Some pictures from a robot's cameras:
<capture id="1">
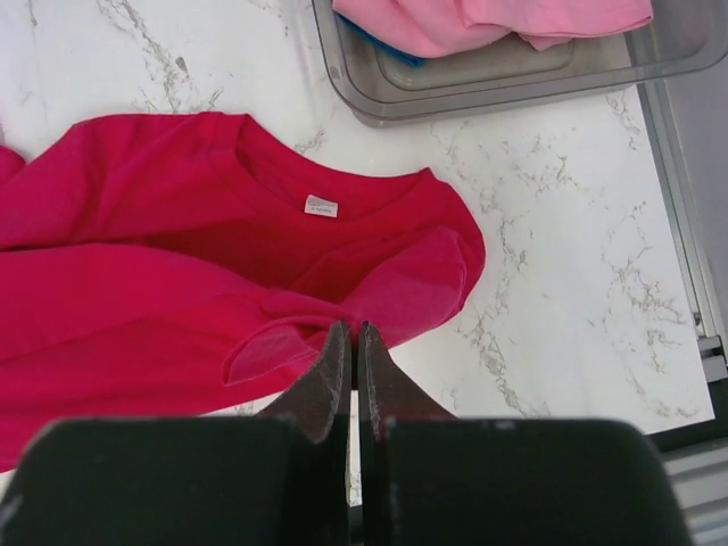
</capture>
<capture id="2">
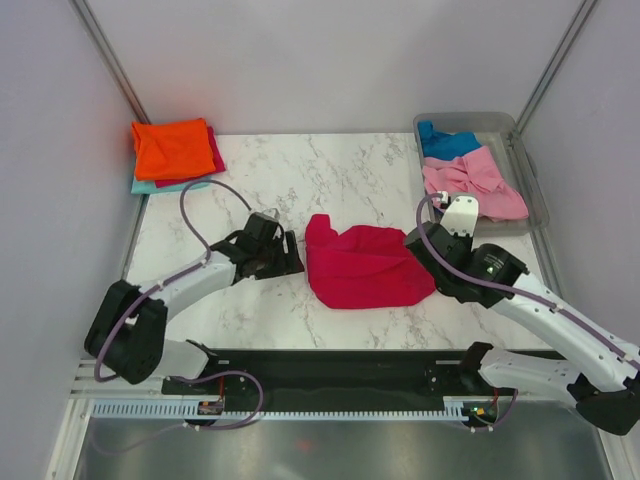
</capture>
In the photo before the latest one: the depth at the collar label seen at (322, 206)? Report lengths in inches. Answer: 14.2 inches
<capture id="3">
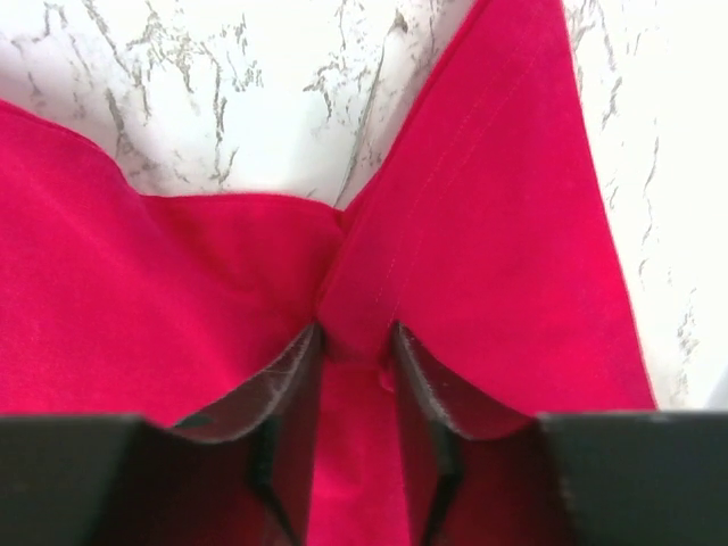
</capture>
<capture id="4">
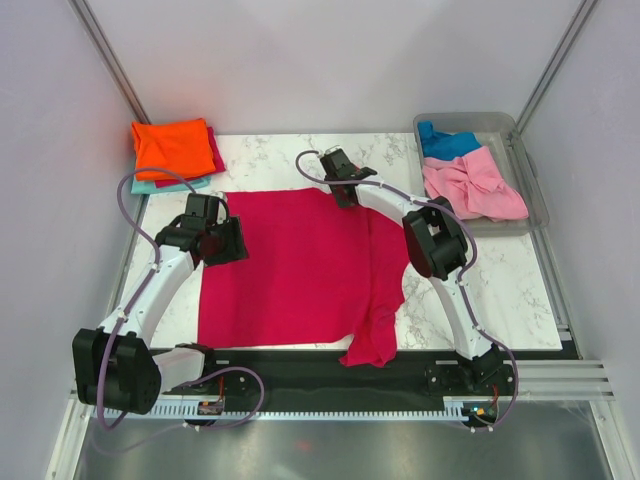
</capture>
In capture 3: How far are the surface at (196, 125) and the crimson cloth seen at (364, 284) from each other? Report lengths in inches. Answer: 2.8 inches
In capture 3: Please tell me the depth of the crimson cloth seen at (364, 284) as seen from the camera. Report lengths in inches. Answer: 5.9 inches
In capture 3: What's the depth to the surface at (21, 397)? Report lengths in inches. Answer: 5.1 inches
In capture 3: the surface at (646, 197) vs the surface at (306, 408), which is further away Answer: the surface at (646, 197)
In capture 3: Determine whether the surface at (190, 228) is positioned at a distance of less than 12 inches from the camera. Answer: yes
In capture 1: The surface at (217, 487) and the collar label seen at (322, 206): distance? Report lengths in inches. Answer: 13.3 inches
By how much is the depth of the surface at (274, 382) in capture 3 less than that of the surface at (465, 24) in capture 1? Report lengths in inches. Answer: 9.0 inches
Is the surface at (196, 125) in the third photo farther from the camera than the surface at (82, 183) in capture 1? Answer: no
